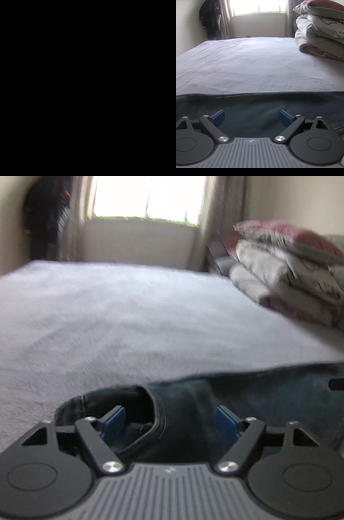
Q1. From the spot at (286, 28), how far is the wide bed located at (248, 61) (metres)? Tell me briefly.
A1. That's roughly 1.79 m.

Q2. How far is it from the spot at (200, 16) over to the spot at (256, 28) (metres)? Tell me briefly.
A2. It's about 1.35 m.

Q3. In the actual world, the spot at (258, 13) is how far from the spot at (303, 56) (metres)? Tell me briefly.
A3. It's about 1.86 m.

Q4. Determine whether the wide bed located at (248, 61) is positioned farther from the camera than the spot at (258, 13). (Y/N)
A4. N.

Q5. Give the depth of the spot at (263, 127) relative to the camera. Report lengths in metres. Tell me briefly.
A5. Around 0.18 m.

